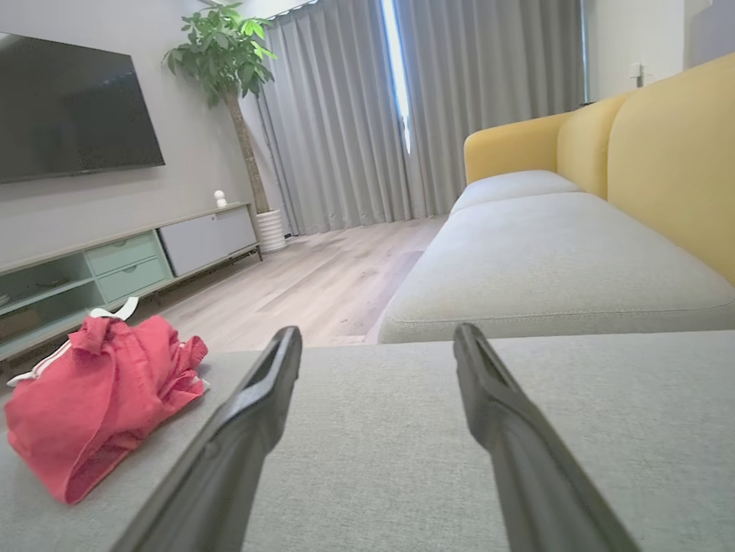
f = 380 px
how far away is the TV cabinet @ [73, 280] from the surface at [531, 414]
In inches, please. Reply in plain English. The real-world distance between the surface at [531, 414] and the TV cabinet @ [73, 280] is approximately 96.4 inches.
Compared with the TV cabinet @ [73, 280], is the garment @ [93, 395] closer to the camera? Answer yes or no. yes
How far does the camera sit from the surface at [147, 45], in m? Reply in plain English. The surface at [147, 45] has a depth from the camera of 2.765 meters.
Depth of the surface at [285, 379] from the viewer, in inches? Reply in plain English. The distance from the camera to the surface at [285, 379] is 3.6 inches.
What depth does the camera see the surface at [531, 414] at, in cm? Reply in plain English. Relative to the camera, the surface at [531, 414] sits at a depth of 7.3 centimeters.
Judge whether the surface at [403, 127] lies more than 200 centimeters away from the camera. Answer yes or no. yes
